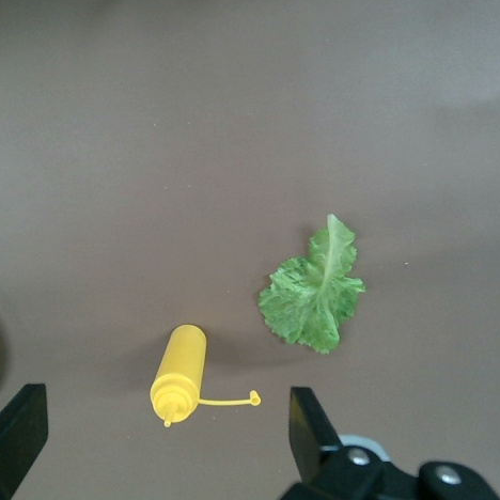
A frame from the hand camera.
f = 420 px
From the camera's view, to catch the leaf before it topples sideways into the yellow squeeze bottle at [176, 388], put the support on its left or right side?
Left
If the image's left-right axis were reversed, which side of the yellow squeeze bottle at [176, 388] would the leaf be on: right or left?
Left
